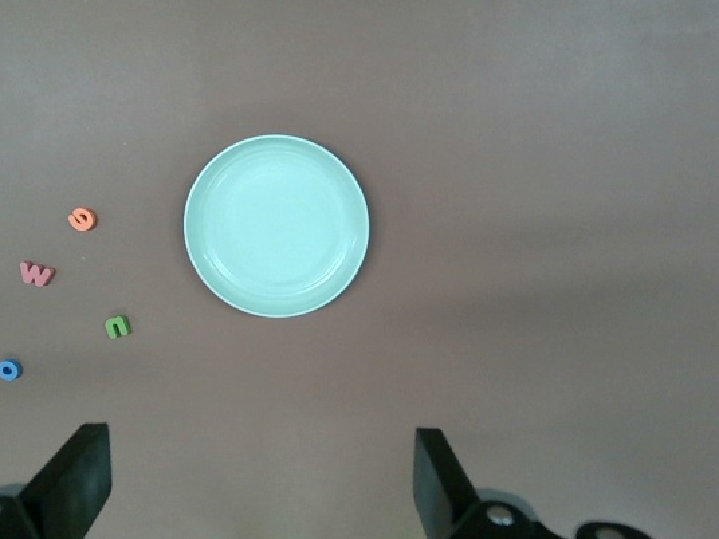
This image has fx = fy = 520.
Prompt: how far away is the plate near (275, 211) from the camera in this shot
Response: 57.1 centimeters

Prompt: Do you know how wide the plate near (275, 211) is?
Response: 19.7 centimeters

